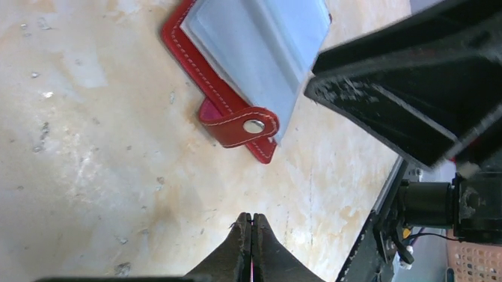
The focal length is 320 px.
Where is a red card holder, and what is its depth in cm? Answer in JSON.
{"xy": [221, 119], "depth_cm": 16.5}
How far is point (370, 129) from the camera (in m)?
0.174
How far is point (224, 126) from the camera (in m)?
0.165
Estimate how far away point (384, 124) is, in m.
0.173
